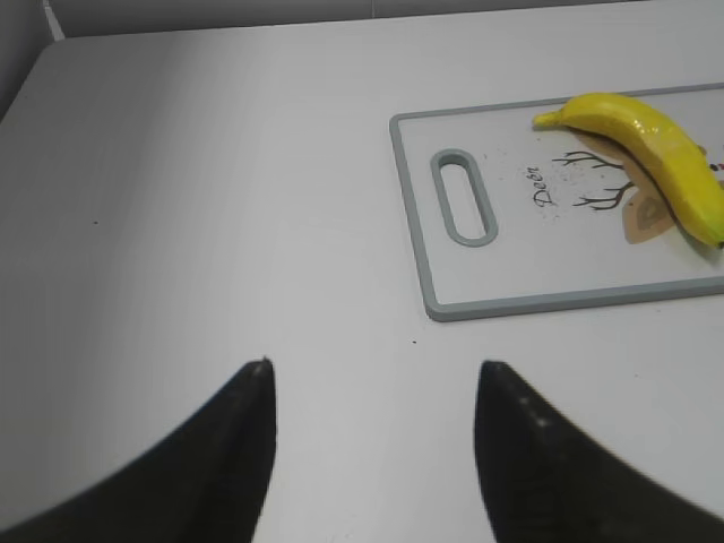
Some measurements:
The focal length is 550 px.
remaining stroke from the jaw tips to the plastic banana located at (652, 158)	0.346 meters
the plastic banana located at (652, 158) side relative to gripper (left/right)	Right
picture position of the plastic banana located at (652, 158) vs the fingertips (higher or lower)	Higher
